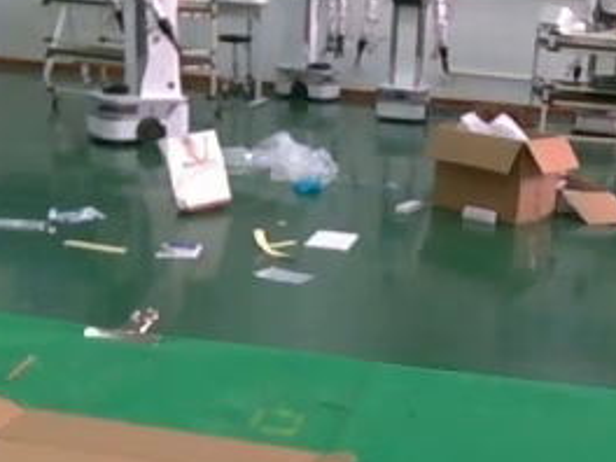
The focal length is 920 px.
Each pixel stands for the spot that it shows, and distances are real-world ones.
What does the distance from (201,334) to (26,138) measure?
3.223 metres

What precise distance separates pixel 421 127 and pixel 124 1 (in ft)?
7.657

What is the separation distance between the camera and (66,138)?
19.532ft

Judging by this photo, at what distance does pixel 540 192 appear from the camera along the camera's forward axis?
14.737ft

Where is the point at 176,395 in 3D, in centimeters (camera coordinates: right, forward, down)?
(-11.0, 79.4, 14.1)

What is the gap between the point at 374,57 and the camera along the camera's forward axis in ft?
23.260

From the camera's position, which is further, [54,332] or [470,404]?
[54,332]

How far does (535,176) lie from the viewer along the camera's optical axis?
4413mm

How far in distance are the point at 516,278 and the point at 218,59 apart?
4244 mm

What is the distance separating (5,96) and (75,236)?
3.439m

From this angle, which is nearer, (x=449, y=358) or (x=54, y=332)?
(x=54, y=332)

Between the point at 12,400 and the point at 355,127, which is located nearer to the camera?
the point at 12,400

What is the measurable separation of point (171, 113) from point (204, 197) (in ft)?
5.210

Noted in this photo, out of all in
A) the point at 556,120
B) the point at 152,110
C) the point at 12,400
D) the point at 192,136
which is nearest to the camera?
the point at 12,400

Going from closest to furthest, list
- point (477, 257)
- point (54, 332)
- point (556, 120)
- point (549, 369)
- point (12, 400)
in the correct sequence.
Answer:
point (12, 400) < point (54, 332) < point (549, 369) < point (477, 257) < point (556, 120)

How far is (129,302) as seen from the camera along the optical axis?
332.3cm

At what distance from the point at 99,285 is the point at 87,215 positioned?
932 millimetres

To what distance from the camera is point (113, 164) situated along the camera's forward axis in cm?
535.5

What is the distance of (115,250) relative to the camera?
3.860m

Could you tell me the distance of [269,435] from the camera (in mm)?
724

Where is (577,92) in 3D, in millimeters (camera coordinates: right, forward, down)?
(1874, 6298, -972)

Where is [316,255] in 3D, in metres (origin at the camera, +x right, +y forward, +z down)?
(0.042, 3.906, 0.108)

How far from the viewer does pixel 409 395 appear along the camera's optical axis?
0.806 meters
